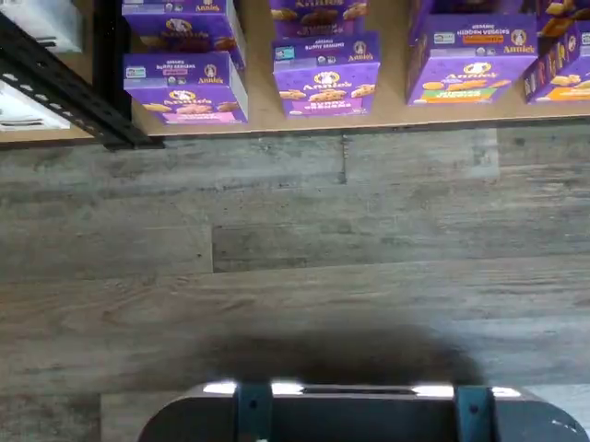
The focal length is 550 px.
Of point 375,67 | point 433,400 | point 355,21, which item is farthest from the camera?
point 355,21

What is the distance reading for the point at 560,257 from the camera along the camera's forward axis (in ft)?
3.081

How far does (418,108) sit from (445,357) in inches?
16.33

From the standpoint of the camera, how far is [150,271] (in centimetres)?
97.5

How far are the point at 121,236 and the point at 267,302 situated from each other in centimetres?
28.5

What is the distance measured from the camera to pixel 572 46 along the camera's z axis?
0.723 metres

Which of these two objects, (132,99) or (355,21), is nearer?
(355,21)

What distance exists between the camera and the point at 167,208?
3.229 ft

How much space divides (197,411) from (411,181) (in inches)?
21.44

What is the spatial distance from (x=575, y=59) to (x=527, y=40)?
0.238 ft

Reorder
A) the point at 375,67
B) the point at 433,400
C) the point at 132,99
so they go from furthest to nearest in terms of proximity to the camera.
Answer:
the point at 132,99
the point at 375,67
the point at 433,400

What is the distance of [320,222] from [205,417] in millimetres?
438

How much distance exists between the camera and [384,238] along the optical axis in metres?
0.956

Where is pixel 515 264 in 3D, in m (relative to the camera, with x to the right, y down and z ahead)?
(0.358, 0.057, 0.941)

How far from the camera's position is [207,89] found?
733mm

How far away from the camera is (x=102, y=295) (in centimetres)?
97.5

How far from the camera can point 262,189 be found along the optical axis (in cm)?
97.8

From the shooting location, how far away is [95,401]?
3.139ft

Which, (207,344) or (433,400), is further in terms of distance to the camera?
(207,344)

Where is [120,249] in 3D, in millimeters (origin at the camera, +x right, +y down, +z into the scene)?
(-322, 32, 981)

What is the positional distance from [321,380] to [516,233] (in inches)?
16.31

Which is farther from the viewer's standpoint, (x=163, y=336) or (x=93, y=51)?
(x=163, y=336)

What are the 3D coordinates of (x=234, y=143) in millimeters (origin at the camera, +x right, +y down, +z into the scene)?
(-122, -157, 990)
